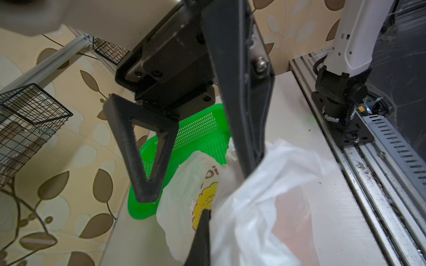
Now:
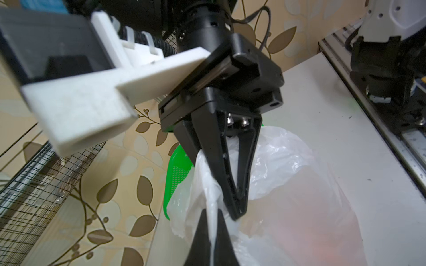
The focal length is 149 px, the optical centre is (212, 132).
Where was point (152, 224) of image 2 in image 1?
[109, 223]
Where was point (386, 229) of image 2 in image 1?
[329, 222]
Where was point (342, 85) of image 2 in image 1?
[305, 102]
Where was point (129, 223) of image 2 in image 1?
[80, 223]
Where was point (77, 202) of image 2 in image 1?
[9, 198]
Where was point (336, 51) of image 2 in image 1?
[302, 73]
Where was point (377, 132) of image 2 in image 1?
[327, 144]
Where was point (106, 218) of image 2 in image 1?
[50, 218]
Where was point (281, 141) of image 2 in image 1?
moved
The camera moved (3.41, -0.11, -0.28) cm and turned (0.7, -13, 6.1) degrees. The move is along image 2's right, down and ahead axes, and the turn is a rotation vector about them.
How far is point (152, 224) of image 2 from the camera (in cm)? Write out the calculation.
Same point in image 1: (109, 223)
Lens distortion: small, but non-square pixels can throw off triangulation
Estimated depth ≈ 59.5 cm
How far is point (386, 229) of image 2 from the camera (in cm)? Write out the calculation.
Same point in image 1: (329, 222)
Lens distortion: small, but non-square pixels can throw off triangulation
Estimated depth ≈ 23.8 cm
